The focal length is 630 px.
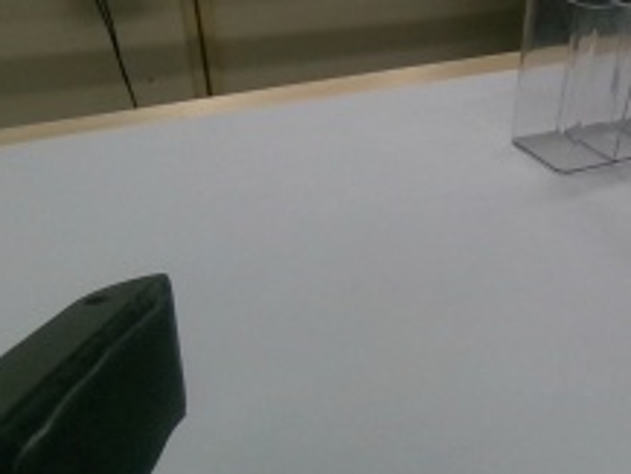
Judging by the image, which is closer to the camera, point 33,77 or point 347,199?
point 347,199

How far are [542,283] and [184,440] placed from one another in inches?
6.61

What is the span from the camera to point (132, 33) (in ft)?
4.780

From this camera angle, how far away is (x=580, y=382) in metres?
0.227

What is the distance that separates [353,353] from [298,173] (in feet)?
0.531

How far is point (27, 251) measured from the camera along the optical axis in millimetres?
327

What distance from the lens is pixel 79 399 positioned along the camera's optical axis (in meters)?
0.071

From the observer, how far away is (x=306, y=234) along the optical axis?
1.078 feet

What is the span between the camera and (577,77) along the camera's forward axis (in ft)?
1.128

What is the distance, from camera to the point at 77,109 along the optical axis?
1472mm

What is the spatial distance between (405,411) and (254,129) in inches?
10.63

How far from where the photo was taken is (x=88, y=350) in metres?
0.076

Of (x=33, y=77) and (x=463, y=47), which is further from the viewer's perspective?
(x=463, y=47)

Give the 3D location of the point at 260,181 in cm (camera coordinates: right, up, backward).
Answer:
(-3.1, 3.2, -38.1)

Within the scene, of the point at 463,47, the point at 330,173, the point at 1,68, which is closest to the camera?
the point at 330,173

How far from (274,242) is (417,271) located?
7.4cm

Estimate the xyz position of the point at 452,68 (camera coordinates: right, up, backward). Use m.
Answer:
(0.137, 0.169, -0.623)
